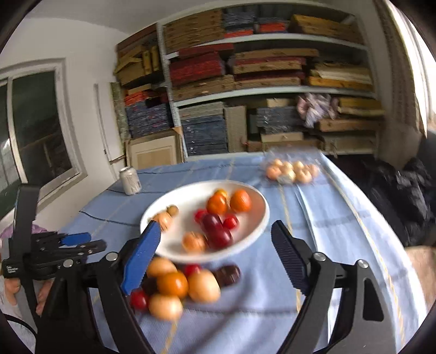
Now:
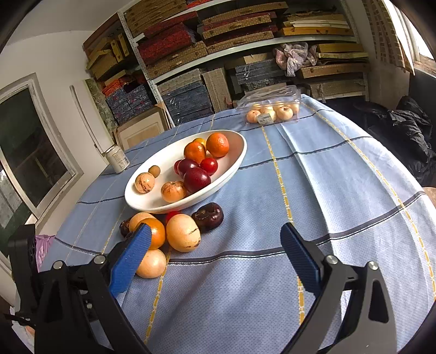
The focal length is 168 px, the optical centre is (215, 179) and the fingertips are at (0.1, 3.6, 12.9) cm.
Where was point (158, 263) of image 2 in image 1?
[177, 310]
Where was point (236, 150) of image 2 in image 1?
[258, 212]
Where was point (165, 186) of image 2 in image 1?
[187, 237]
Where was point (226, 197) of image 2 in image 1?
[244, 257]
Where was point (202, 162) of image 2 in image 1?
[226, 220]
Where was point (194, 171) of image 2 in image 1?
[218, 229]
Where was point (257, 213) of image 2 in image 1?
[270, 277]
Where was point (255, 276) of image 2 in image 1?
[263, 331]
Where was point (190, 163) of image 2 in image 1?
[213, 218]
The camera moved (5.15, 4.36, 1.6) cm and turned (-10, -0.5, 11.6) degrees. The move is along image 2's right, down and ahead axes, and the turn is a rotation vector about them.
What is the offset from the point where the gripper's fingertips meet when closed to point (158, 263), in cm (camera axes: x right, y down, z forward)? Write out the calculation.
Match in image 1: (177, 310)
Lens distortion: too large to triangulate
Depth ≈ 17.1 cm
Right of the camera ≈ -6.6 cm
Down from the camera ≈ 9.9 cm
From the fingertips = (right, down, depth) − fingertips = (-6.6, 9.9, 17.1) − (0.1, 3.6, 12.9) = (-6.7, 6.3, 4.2) cm
Between the fingers? no
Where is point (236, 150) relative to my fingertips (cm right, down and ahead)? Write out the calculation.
Match in image 1: (258, 212)
Lens distortion: small
Without the rotation = (258, 212) rotated by (10, 0.5, -11.6) degrees = (262, 173)
Parallax in x = 262 − 236 = 26 px
Pixels from centre = 262 − 215 = 47 px
Depth = (focal length × move right − pixels from centre × move ahead) ÷ parallax = (168 × 5.15 − 47 × 1.6) ÷ 26 = (865.2 − 75.2) ÷ 26 = 790 ÷ 26 = 30.4 cm
Right of the camera ≈ 3.9 cm
Down from the camera ≈ -5.4 cm
From the fingertips = (right, down, depth) − fingertips = (3.9, -5.4, 30.4) − (0.1, 3.6, 12.9) = (3.8, -9.0, 17.5) cm
Between the fingers? no
